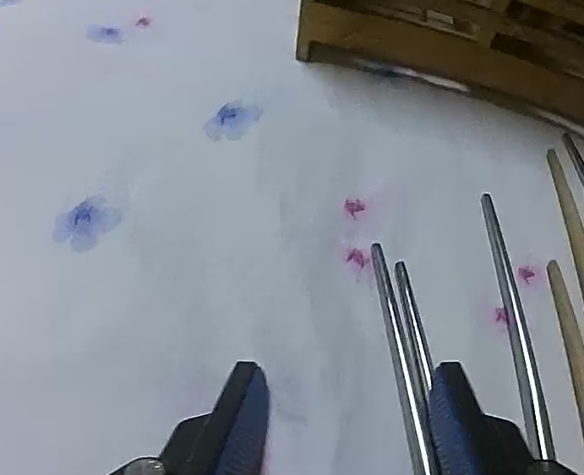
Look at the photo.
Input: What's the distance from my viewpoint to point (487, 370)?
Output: approximately 5.2 in
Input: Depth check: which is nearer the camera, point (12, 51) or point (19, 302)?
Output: point (19, 302)
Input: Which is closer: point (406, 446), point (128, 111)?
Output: point (406, 446)
